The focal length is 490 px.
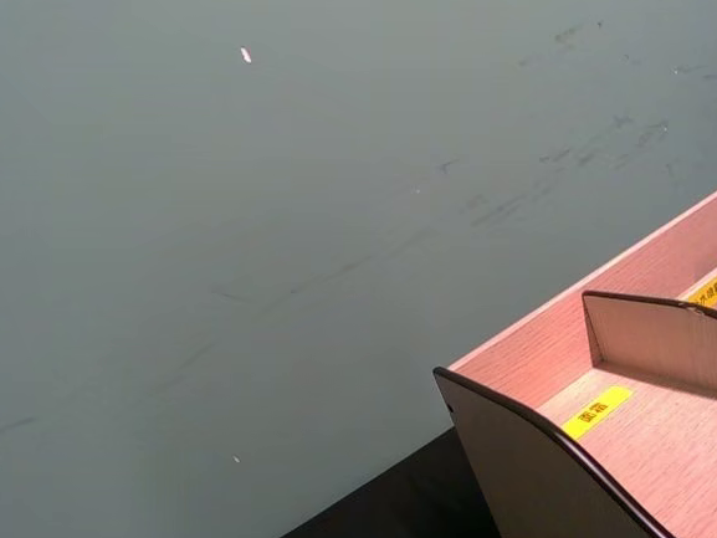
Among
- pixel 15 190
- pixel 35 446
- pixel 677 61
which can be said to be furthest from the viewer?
pixel 677 61

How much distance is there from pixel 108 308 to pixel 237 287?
0.293 ft

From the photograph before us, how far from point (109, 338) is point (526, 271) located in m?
0.34

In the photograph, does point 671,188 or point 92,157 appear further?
point 671,188

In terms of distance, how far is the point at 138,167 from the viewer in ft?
1.11

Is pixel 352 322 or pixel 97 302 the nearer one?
pixel 97 302

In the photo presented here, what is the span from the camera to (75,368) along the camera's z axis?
34.8cm

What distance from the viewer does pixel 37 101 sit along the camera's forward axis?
0.32m

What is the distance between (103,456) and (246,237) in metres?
0.19

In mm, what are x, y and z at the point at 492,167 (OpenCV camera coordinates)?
(115, -87, 416)

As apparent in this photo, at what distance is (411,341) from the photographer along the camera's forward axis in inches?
16.52

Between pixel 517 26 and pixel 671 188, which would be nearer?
pixel 517 26

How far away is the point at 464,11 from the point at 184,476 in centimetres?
42.8

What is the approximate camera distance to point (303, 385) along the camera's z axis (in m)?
0.40

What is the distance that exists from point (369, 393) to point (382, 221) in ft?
0.48

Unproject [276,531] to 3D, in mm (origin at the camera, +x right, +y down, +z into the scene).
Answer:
(-69, 220, 411)

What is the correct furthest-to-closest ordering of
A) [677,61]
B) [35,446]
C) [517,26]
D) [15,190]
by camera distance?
[677,61]
[517,26]
[35,446]
[15,190]

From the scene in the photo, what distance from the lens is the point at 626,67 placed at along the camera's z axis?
0.44 metres

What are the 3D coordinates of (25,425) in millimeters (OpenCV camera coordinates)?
(-232, 109, 345)

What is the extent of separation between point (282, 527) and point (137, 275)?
0.790ft

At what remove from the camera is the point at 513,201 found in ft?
1.40

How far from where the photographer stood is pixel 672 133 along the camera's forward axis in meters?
0.47

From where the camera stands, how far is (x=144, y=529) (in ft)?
1.25
